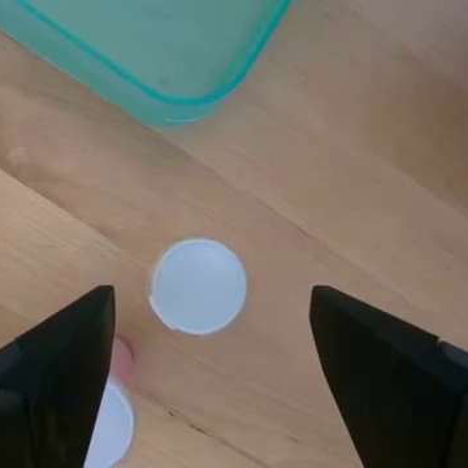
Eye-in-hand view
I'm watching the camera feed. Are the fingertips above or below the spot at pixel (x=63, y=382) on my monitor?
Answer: Above.
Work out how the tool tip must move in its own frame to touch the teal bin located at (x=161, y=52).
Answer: 2.1 cm to the left, 6.6 cm up, 10.0 cm forward.
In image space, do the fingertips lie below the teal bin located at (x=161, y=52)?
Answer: Yes.
